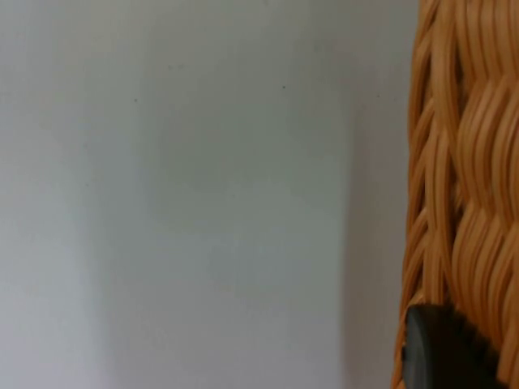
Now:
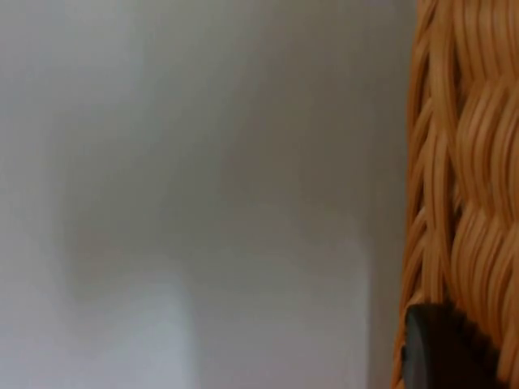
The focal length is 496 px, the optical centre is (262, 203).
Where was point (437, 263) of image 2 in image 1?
moved
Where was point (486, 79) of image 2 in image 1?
moved
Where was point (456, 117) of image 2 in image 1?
moved
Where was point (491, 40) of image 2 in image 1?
moved
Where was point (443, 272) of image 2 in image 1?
moved
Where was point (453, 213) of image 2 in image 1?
moved
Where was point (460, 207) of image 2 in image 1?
moved
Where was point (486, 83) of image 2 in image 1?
moved
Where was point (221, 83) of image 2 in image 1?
out of view
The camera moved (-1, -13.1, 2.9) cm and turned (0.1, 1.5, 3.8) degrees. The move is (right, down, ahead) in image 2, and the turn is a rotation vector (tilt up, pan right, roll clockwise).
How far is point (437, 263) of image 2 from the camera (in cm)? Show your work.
In image 1: it moved, so can't triangulate
Depth by eye ≈ 12.4 cm
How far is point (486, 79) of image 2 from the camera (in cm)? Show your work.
In image 1: it moved, so can't triangulate
Depth by eye ≈ 10.7 cm
